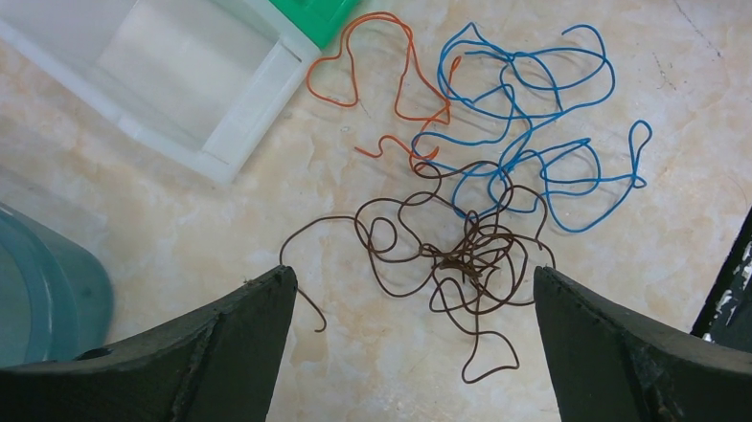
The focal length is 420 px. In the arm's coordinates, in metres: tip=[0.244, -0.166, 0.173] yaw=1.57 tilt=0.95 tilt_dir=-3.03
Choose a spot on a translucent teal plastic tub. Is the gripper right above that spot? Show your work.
Translucent teal plastic tub: pixel (55, 281)
Going straight down, the gripper lands at: (447, 266)
Gap right in the picture ≈ -0.232 m
Gap up in the picture ≈ -0.009 m
Picture right, in the arm's axes = (cos(yaw), sin(yaw)) = (cos(1.57), sin(1.57)) = (0.001, 1.000)
Picture up, in the arm's axes = (-sin(yaw), cos(yaw)) = (-1.000, 0.001)
Move = gap right * picture right + gap up * picture up = -0.232 * (0.001, 1.000) + (-0.009) * (-1.000, 0.001) = (0.009, -0.232) m
Target = tip + move = (0.244, -0.166) + (0.009, -0.232) = (0.253, -0.398) m
Length of the move = sqrt(0.009^2 + (-0.232)^2) = 0.232 m
Lined up (within 0.02 m)? 0.232 >= 0.02, so no
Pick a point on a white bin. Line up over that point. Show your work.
White bin: pixel (184, 64)
Going straight down, the gripper lands at: (447, 266)
Gap right in the picture ≈ -0.211 m
Gap up in the picture ≈ 0.162 m
Picture right, in the arm's axes = (cos(yaw), sin(yaw)) = (cos(1.57), sin(1.57)) = (0.001, 1.000)
Picture up, in the arm's axes = (-sin(yaw), cos(yaw)) = (-1.000, 0.001)
Move = gap right * picture right + gap up * picture up = -0.211 * (0.001, 1.000) + 0.162 * (-1.000, 0.001) = (-0.162, -0.211) m
Target = tip + move = (0.244, -0.166) + (-0.162, -0.211) = (0.082, -0.377) m
Length of the move = sqrt((-0.162)^2 + (-0.211)^2) = 0.266 m
Lined up before the move (within 0.02 m)? 0.266 >= 0.02, so no
